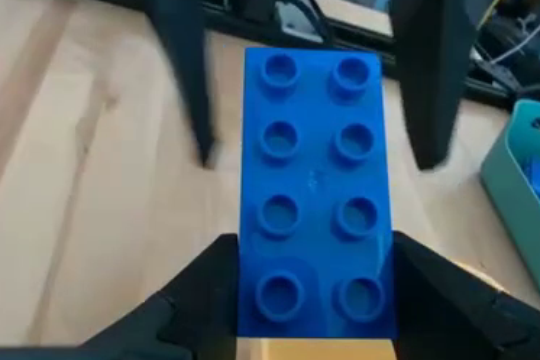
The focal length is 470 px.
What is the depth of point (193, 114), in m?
0.11
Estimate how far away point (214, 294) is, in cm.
7.4
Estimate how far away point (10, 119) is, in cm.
31.5
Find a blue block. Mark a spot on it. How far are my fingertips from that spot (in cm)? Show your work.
Where the fingertips would meet: pixel (307, 251), depth ~ 10.9 cm
Blue block: pixel (316, 224), depth ~ 8.4 cm
Forward = object depth - fingertip depth = 8.4 - 10.9 = -2.5 cm
Right of the fingertips ~ -0.1 cm
Down from the fingertips ~ -0.9 cm
Distance = sqrt(forward**2 + right**2 + down**2) = sqrt((-2.5)**2 + (-0.1)**2 + (-0.9)**2) = 2.7 cm
